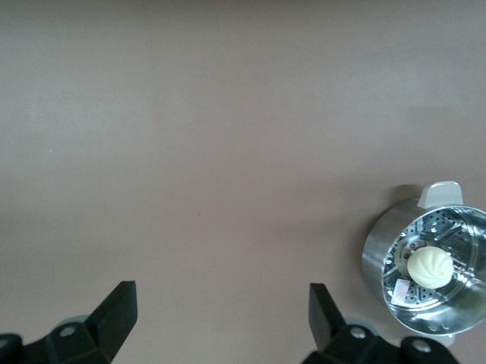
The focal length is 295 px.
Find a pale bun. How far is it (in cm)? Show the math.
Location: (431, 268)
Opposite edges: (430, 246), (430, 289)
Apparent size = 289 - 246 = 43 px
True size ≈ 8.1 cm
Depth = focal length · true size / apparent size = 295 · 8.1 / 43 = 55.6 cm
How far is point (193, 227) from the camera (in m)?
0.539
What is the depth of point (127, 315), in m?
0.139
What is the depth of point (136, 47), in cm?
48.5
